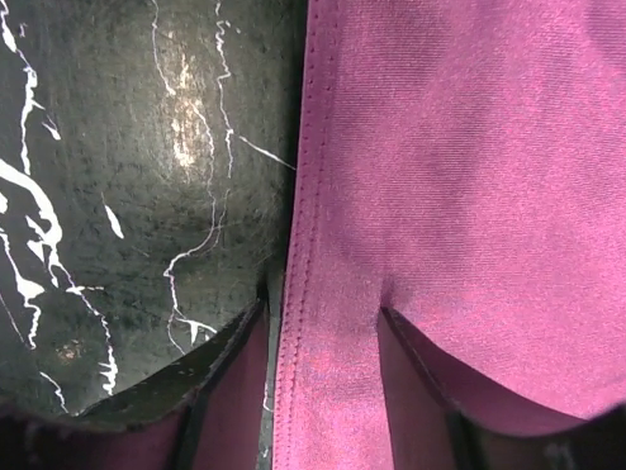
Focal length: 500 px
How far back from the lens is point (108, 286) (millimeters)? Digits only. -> 152
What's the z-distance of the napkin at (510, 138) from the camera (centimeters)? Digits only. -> 12.3
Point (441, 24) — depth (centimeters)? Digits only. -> 11.3
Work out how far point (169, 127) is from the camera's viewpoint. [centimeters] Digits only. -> 12.8
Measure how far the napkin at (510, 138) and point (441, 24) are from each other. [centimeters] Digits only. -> 3.2
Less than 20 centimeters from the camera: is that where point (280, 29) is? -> Yep
